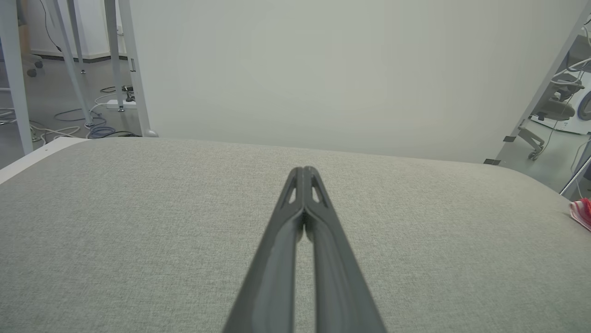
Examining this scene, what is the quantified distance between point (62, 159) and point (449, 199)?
2.132ft

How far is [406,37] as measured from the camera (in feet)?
1.921

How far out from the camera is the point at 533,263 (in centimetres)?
27.7

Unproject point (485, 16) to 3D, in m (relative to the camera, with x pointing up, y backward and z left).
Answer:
(0.370, -0.561, -0.497)

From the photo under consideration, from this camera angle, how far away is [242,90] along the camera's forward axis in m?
0.653

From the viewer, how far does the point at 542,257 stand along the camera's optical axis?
0.288 metres

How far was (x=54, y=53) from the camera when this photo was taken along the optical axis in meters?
2.172

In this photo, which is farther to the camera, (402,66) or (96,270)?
(402,66)

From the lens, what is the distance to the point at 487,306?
220 mm

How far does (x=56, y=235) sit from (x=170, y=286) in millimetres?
148

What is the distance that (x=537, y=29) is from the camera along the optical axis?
57.2 centimetres

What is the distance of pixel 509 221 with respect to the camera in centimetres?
34.8

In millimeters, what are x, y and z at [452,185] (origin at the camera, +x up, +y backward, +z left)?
(-51, -421, -299)

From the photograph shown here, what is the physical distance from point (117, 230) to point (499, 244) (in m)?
0.482

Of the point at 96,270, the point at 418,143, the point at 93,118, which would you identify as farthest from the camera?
the point at 93,118

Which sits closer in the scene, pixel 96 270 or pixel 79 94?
pixel 96 270

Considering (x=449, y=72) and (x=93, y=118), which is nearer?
(x=449, y=72)

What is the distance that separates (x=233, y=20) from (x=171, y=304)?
603mm

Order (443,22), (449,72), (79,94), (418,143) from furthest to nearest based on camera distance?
(79,94) → (418,143) → (449,72) → (443,22)

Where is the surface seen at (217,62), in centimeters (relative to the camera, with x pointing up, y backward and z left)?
(26.2, -61.3, 21.1)

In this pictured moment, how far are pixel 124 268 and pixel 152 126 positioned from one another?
614 mm

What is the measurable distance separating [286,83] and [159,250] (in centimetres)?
53.0

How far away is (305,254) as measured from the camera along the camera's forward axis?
246mm
